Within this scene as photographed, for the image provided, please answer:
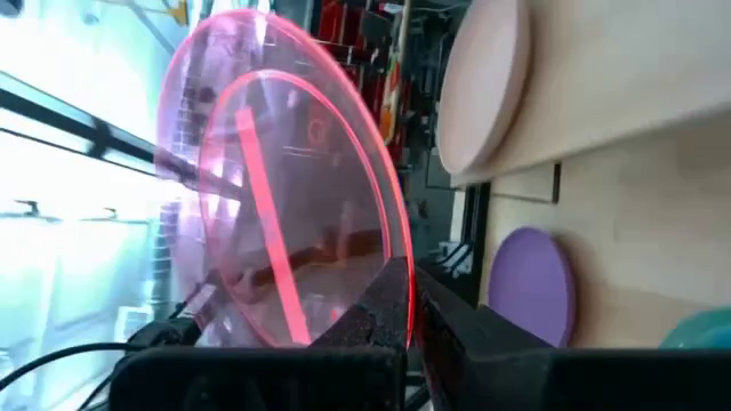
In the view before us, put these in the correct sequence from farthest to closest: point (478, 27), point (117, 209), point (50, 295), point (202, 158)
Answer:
point (117, 209)
point (50, 295)
point (478, 27)
point (202, 158)

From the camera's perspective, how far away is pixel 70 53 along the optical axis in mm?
2760

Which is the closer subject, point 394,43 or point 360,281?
point 360,281

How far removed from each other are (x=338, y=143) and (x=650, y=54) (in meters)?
0.180

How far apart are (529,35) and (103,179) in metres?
3.733

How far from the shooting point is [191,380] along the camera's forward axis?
3.6 centimetres

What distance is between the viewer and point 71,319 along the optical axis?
9.772ft

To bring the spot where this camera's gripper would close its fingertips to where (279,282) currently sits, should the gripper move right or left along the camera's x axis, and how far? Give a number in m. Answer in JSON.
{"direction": "left", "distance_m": 0.047}

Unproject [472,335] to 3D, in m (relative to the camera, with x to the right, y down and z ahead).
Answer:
(0.018, 0.021, 0.062)

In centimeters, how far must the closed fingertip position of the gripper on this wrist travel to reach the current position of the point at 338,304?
4.1

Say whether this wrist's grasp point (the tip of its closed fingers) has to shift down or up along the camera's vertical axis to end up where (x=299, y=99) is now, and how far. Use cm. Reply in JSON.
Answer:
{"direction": "up", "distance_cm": 6.0}

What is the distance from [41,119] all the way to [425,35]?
3198 mm

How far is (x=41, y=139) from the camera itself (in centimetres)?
255.3

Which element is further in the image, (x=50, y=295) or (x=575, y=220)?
(x=50, y=295)

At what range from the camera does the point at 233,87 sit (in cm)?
15.7

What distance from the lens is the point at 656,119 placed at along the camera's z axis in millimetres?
184

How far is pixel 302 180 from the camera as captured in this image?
146 millimetres

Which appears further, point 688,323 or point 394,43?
point 394,43

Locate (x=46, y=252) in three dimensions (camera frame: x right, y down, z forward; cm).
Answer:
(-240.4, 33.1, 273.5)

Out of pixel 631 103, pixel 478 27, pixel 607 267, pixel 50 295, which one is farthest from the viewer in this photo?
pixel 50 295

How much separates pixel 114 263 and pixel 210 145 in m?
3.948

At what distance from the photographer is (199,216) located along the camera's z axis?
179 mm

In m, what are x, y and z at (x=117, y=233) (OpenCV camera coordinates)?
(-2.294, 0.228, 3.357)

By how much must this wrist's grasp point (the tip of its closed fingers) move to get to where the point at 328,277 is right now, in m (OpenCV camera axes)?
(-0.025, 0.008, 0.034)

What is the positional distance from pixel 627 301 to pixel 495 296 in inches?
9.14

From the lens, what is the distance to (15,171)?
2.473 metres

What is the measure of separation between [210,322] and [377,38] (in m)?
3.922
